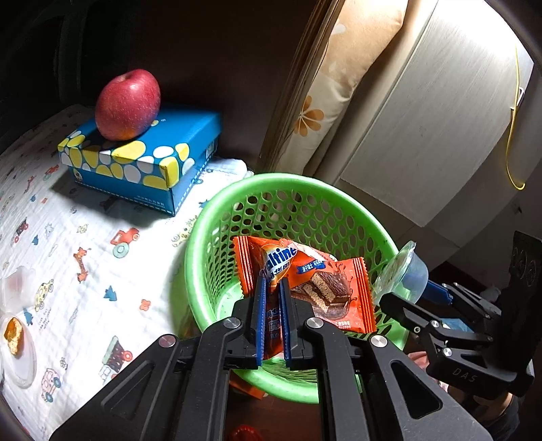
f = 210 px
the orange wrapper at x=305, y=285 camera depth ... 13.2 cm.
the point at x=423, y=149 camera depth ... 41.5 cm.
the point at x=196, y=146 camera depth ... 22.7 cm.
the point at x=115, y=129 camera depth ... 16.2 cm.
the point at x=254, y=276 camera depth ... 12.7 cm.
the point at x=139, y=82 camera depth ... 15.2 cm.
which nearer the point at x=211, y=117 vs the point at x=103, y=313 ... The point at x=103, y=313.
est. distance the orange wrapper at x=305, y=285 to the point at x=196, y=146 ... 20.2 cm.
